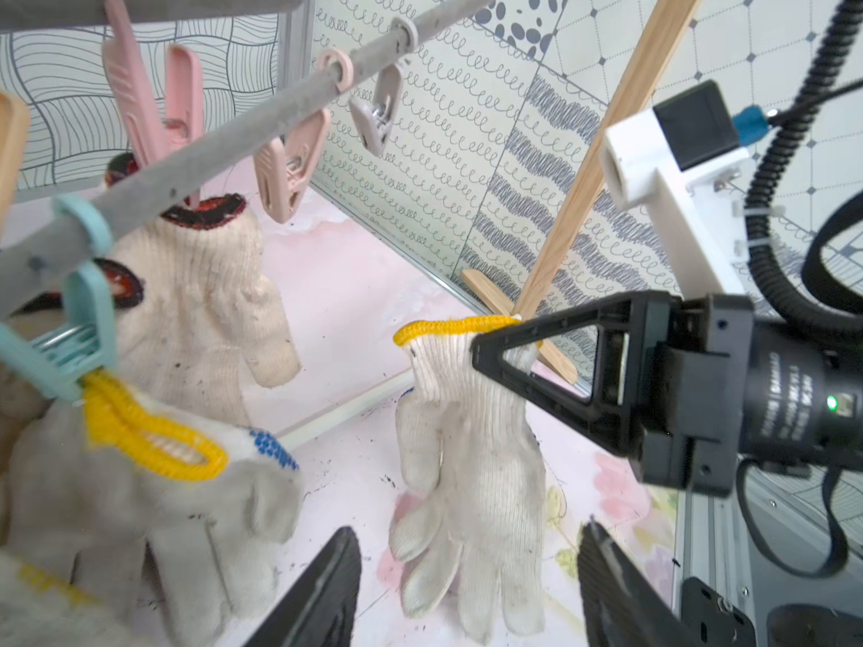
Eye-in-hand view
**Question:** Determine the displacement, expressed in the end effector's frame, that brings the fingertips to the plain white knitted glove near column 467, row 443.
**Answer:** Left: 0.001 metres, down: 0.059 metres, forward: 0.100 metres.

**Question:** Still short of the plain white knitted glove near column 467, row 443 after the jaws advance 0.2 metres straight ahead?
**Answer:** No.

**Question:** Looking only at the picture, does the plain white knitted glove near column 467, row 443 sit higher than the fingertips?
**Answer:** Yes.

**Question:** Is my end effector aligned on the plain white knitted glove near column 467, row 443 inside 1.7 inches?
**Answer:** No.

